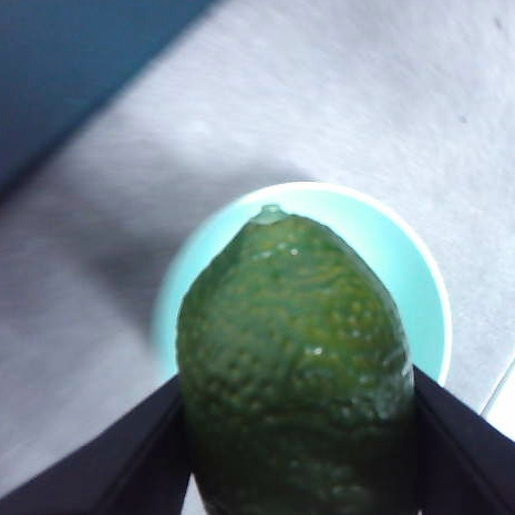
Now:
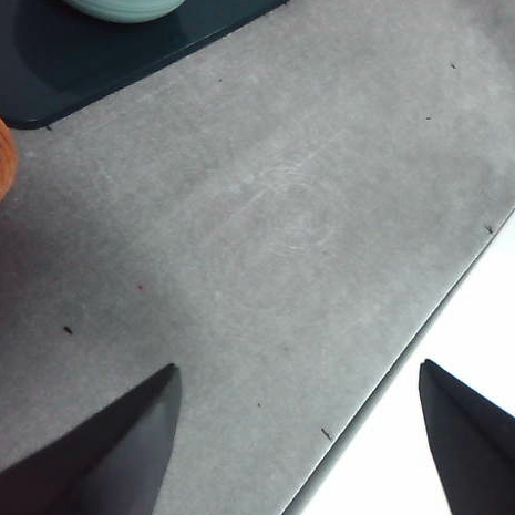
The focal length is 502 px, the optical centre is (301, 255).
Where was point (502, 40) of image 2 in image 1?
out of view
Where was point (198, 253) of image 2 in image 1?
hidden
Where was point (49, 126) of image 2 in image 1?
out of view
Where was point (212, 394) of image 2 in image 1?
out of view
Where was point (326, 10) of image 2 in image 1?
out of view
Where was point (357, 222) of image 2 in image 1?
hidden
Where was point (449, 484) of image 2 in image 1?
on the gripper
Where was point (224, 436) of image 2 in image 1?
out of view
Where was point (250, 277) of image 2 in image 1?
hidden
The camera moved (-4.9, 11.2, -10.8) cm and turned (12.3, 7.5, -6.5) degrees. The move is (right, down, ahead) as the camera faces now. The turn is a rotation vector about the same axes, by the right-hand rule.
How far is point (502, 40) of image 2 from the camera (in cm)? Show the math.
In image 1: out of view, so can't triangulate
Depth ~ 51.1 cm
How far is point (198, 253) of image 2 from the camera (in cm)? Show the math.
In image 1: hidden, so can't triangulate
Depth ~ 31.1 cm
